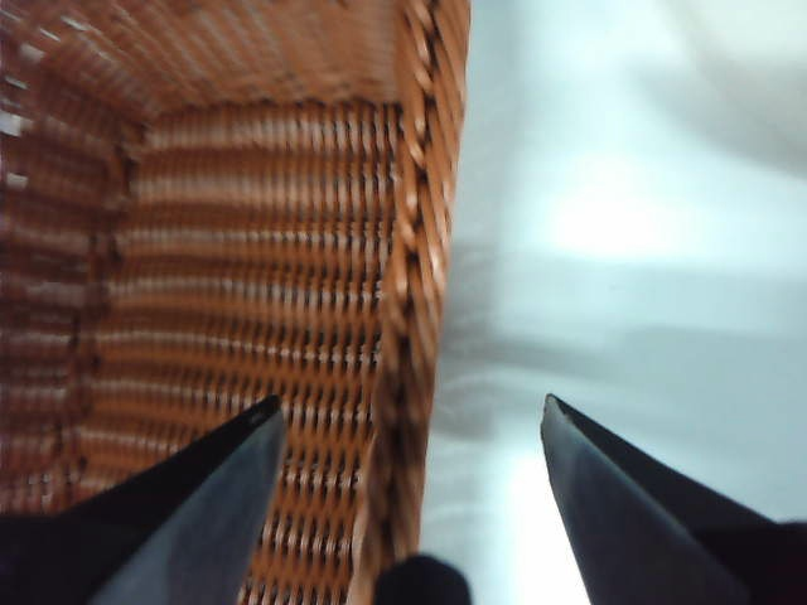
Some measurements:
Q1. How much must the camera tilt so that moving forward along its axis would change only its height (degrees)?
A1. Approximately 23 deg

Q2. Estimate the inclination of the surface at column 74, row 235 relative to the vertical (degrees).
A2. Approximately 9 deg

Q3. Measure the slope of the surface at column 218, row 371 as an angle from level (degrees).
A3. Approximately 5 deg

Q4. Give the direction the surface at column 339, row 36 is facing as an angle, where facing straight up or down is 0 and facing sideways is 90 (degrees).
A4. Approximately 73 deg

